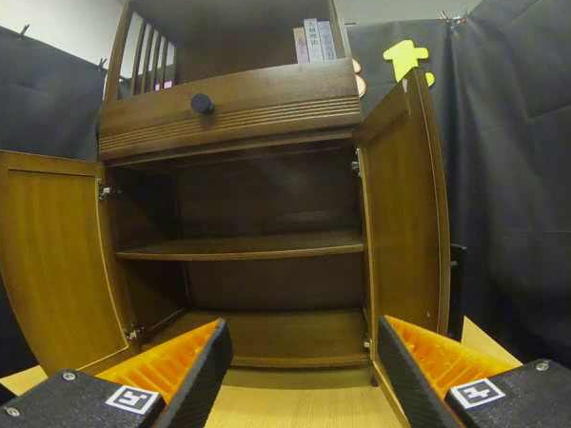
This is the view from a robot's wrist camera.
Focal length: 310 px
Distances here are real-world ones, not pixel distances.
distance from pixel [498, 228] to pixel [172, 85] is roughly 1208 mm
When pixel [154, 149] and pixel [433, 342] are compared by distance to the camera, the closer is pixel [433, 342].
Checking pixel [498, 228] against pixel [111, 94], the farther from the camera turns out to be pixel [498, 228].
